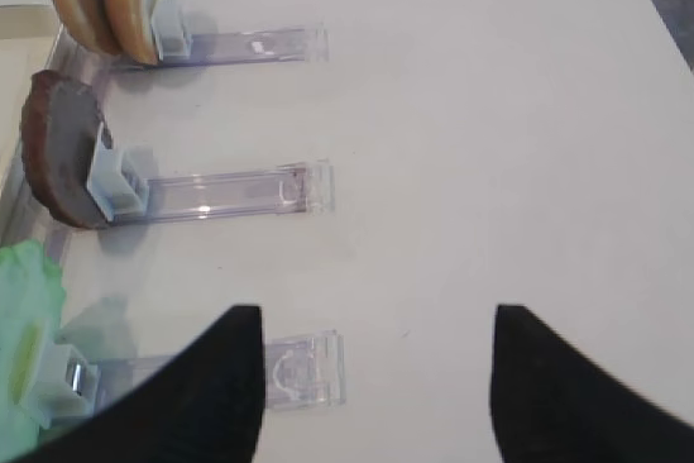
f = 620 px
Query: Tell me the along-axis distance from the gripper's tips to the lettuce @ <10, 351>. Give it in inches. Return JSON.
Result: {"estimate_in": 5.2}
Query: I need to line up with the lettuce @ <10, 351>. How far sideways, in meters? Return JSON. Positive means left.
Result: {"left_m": 0.163}
